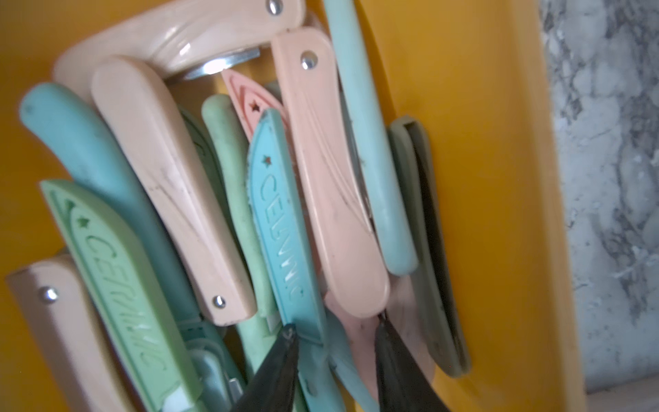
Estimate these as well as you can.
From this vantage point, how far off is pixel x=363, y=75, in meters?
0.078
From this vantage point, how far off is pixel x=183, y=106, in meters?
0.091
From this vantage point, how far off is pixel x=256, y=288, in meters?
0.093
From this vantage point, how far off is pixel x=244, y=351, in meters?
0.100
